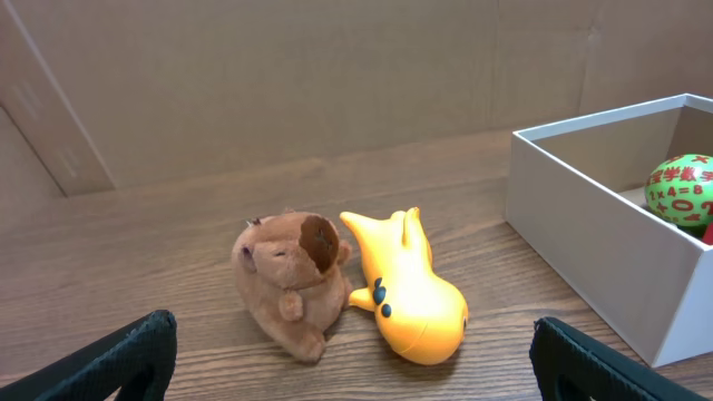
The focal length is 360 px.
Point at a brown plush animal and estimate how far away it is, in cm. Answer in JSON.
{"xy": [291, 254], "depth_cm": 24.6}
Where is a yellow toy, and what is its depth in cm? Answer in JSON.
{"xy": [417, 304], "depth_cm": 23.6}
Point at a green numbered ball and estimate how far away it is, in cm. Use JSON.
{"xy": [680, 183], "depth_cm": 31.2}
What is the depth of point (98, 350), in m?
0.07
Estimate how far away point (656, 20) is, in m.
0.53
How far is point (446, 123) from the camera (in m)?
0.59
